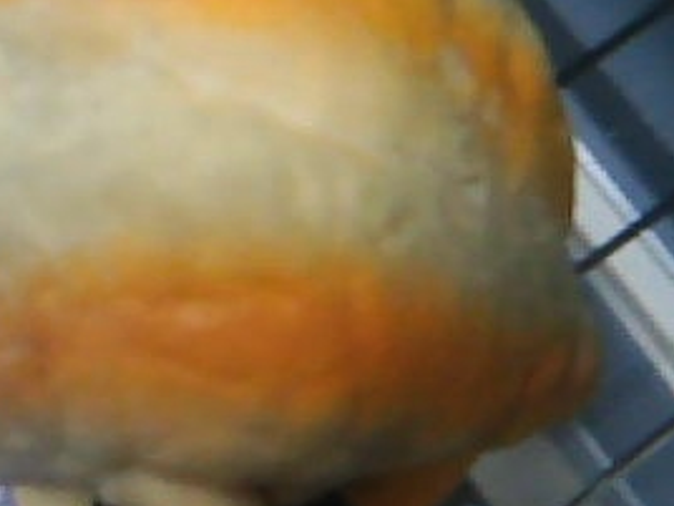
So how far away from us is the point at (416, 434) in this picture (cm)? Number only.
10.6
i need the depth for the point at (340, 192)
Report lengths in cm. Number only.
10.0
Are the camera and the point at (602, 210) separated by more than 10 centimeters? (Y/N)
Y
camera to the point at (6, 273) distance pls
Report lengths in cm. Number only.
9.7
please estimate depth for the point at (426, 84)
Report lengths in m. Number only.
0.106
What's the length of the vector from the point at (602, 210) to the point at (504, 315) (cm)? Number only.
11.3
